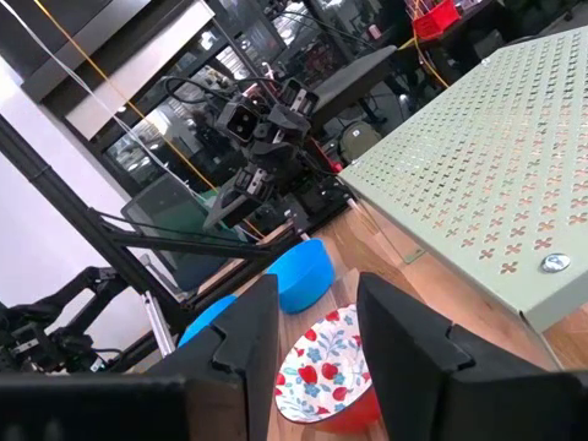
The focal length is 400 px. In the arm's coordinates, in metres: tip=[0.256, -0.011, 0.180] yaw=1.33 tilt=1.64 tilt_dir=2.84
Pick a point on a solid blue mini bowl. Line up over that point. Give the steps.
Solid blue mini bowl: pixel (308, 282)
Going straight down, the gripper lands at: (441, 433)
Gap right in the image ≈ -0.089 m
Gap up in the image ≈ 0.393 m
Image right, in the arm's axes = (cos(yaw), sin(yaw)) = (cos(1.33), sin(1.33)) = (0.238, 0.971)
Image up, in the arm's axes = (-sin(yaw), cos(yaw)) = (-0.971, 0.238)
Move = gap right · image right + gap up · image up = -0.089 · (0.238, 0.971) + 0.393 · (-0.971, 0.238) = (-0.403, 0.007) m
Target = tip + move = (0.256, -0.011) + (-0.403, 0.007) = (-0.147, -0.004) m
Length of the move = √((-0.403)² + 0.007²) = 0.403 m
Lined up before the move (within 0.02 m)? 0.403 ≥ 0.02, so no
